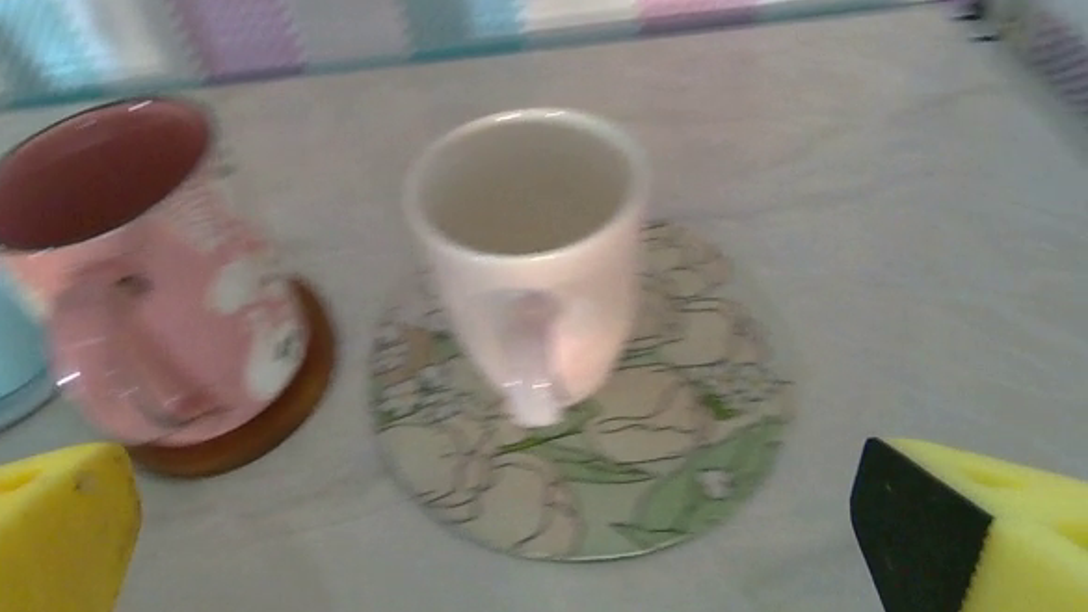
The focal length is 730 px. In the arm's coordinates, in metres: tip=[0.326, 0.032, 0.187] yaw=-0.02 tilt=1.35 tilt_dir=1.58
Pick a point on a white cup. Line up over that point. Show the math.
White cup: at (523, 201)
Spot straight below the gripper: below the picture
Gap right in the picture ≈ 0.000 m
Gap up in the picture ≈ 0.179 m
Picture right, in the arm's axes = (cos(yaw), sin(yaw)) = (cos(-0.02), sin(-0.02)) = (1.000, -0.020)
Picture up, in the arm's axes = (-sin(yaw), cos(yaw)) = (0.020, 1.000)
Move = gap right × picture right + gap up × picture up = 0.000 × (1.000, -0.020) + 0.179 × (0.020, 1.000) = (0.004, 0.179) m
Target = tip + move = (0.326, 0.032) + (0.004, 0.179) = (0.330, 0.211) m
Distance to move = √(0.004² + 0.179²) = 0.179 m
Lined up already (within 0.02 m)? 0.179 ≥ 0.02, so no
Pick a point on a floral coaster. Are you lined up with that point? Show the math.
Floral coaster: at (648, 462)
Spot straight below the gripper: below the picture
Gap right in the picture ≈ 0.036 m
Gap up in the picture ≈ 0.103 m
Picture right, in the arm's axes = (cos(yaw), sin(yaw)) = (cos(-0.02), sin(-0.02)) = (1.000, -0.020)
Picture up, in the arm's axes = (-sin(yaw), cos(yaw)) = (0.020, 1.000)
Move = gap right × picture right + gap up × picture up = 0.036 × (1.000, -0.020) + 0.103 × (0.020, 1.000) = (0.038, 0.102) m
Target = tip + move = (0.326, 0.032) + (0.038, 0.102) = (0.364, 0.134) m
Distance to move = √(0.038² + 0.102²) = 0.109 m
Lined up (within 0.02 m)? 0.109 ≥ 0.02, so no
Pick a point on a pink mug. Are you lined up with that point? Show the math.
Pink mug: at (164, 298)
Spot straight below the gripper: below the picture
Gap right in the picture ≈ -0.120 m
Gap up in the picture ≈ 0.121 m
Picture right, in the arm's axes = (cos(yaw), sin(yaw)) = (cos(-0.02), sin(-0.02)) = (1.000, -0.020)
Picture up, in the arm's axes = (-sin(yaw), cos(yaw)) = (0.020, 1.000)
Move = gap right × picture right + gap up × picture up = -0.120 × (1.000, -0.020) + 0.121 × (0.020, 1.000) = (-0.118, 0.123) m
Target = tip + move = (0.326, 0.032) + (-0.118, 0.123) = (0.208, 0.155) m
Distance to move = √((-0.118)² + 0.123²) = 0.170 m
Lined up (within 0.02 m)? 0.170 ≥ 0.02, so no
